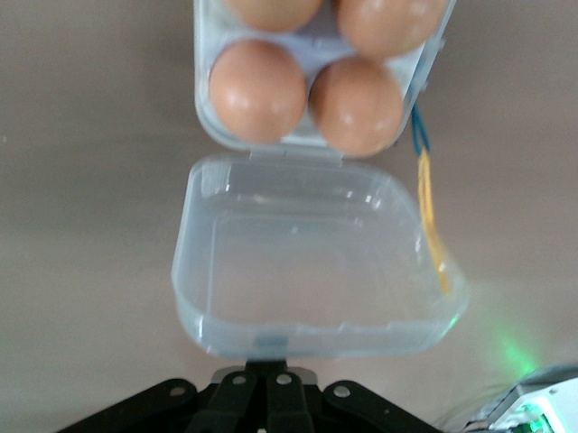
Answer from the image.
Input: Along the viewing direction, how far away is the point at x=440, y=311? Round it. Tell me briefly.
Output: The point at x=440, y=311 is at a depth of 14 cm.
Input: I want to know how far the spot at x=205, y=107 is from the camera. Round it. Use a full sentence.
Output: The image puts the spot at x=205, y=107 at a depth of 16 cm.
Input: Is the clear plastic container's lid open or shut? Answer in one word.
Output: Open
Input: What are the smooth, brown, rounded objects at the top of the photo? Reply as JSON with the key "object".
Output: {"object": "eggs"}
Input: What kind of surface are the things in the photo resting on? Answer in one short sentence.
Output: They are resting on a plain, brownish-grey surface.
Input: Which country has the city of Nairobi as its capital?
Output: Kenya
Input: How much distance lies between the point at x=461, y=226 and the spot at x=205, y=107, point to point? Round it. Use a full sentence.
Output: The vector from the point at x=461, y=226 to the spot at x=205, y=107 has a length of 22 cm.
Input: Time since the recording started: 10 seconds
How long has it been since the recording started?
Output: 10 seconds
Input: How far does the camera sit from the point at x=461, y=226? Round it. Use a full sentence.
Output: From the lens, the point at x=461, y=226 is about 28 cm away.
